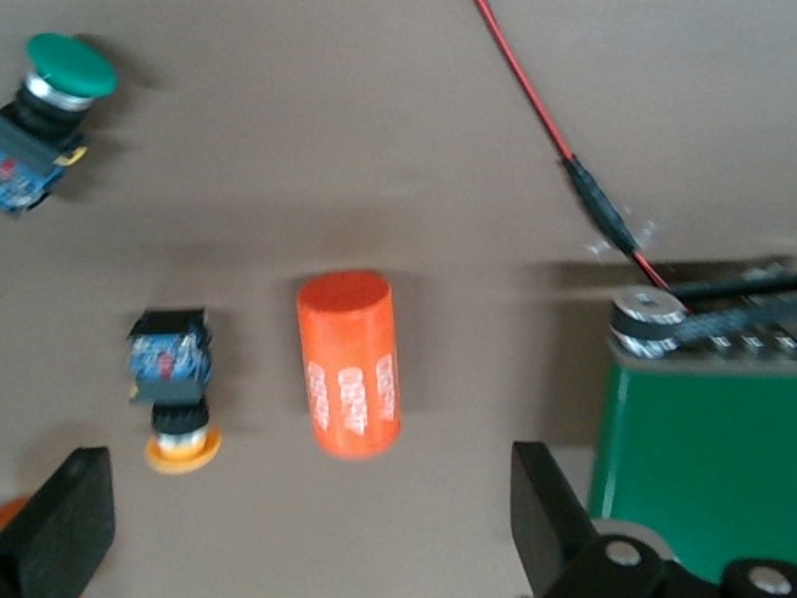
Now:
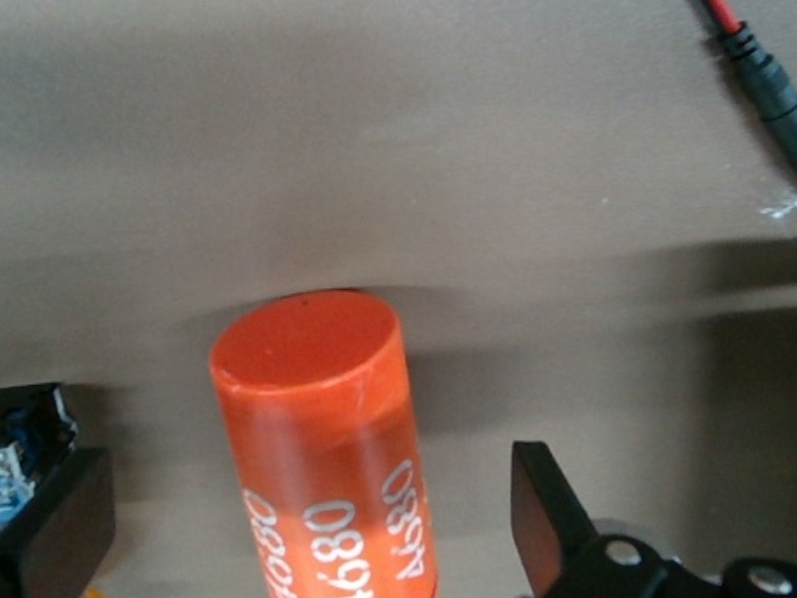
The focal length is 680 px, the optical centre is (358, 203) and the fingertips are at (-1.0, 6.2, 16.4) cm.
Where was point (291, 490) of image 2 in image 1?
[333, 363]
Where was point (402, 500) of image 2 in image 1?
[386, 378]
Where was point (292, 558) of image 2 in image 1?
[330, 398]
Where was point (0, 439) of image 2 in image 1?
[187, 329]
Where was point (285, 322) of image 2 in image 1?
[333, 284]
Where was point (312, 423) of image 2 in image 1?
[346, 332]
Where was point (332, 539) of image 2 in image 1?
[350, 391]
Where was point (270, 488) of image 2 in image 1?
[322, 361]
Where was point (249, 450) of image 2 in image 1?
[313, 341]
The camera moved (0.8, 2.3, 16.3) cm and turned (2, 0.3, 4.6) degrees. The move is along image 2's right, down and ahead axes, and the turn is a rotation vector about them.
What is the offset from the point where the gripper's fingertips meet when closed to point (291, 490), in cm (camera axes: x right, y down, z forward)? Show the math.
Same point in image 1: (333, 363)
Lens distortion: small
Corrected for the turn = (333, 363) rotated by (-2, -0.3, -4.6) degrees = (343, 390)
Shift in y = 390 - 490 = -100 px
Pixels from centre = 390 - 203 = 187 px
Depth = (focal length * move down - pixels from centre * move ahead) / shift = (680 * 2.3 - 187 * 16.3) / (-100) = (1564 - 3048.1) / (-100) = -1484.1 / (-100) = 14.8 cm
Right of the camera = (x - centre x) * depth / focal length = (291 - 358) * 14.8 / 680 = -1.5 cm
Down from the camera = (y - centre y) * depth / focal length = (490 - 203) * 14.8 / 680 = 6.2 cm
From the fingertips = (right, down, depth) - fingertips = (-1.5, 6.2, 14.8) - (-1.0, 6.2, 16.4) = (-0.5, 0.0, -1.6) cm
Between the fingers? yes
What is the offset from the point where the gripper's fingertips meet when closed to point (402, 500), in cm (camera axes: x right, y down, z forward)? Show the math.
Same point in image 1: (386, 378)
Lens distortion: small
Corrected for the turn = (386, 378) rotated by (-2, -0.3, -4.6) degrees = (398, 401)
Shift in y = 401 - 500 = -99 px
Pixels from centre = 401 - 203 = 198 px
Depth = (focal length * move down - pixels from centre * move ahead) / shift = (680 * 2.3 - 198 * 16.3) / (-99) = (1564 - 3227.4) / (-99) = -1663.4 / (-99) = 16.8 cm
Right of the camera = (x - centre x) * depth / focal length = (402 - 358) * 16.8 / 680 = 1.1 cm
Down from the camera = (y - centre y) * depth / focal length = (500 - 203) * 16.8 / 680 = 7.3 cm
From the fingertips = (right, down, depth) - fingertips = (1.1, 7.3, 16.8) - (-1.0, 6.2, 16.4) = (2.1, 1.1, 0.4) cm
Between the fingers? maybe
